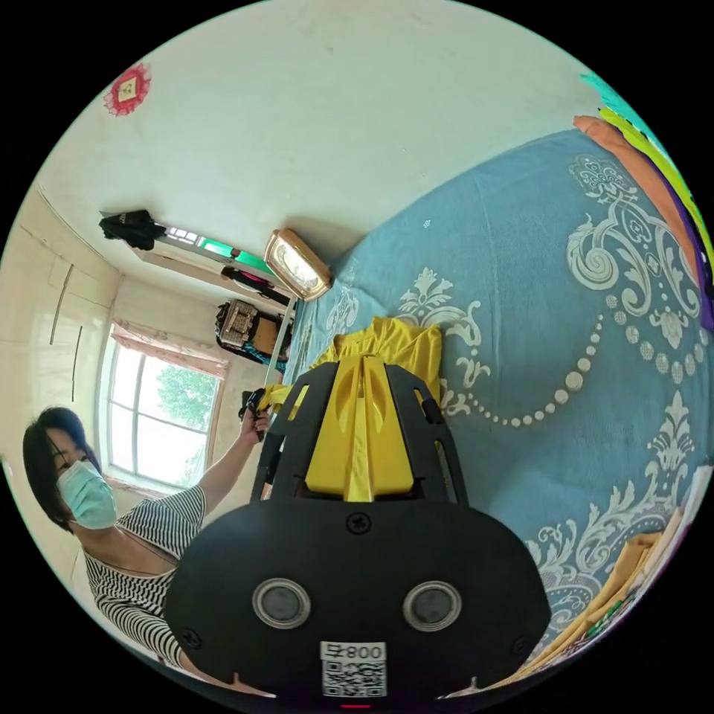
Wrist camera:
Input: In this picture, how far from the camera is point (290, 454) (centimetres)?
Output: 7cm or so.
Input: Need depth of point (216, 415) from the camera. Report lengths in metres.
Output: I'd say 3.04m.
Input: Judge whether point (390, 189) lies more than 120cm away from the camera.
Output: No.
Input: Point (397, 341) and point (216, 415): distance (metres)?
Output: My estimate is 3.79m.
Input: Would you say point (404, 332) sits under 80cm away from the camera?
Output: Yes.
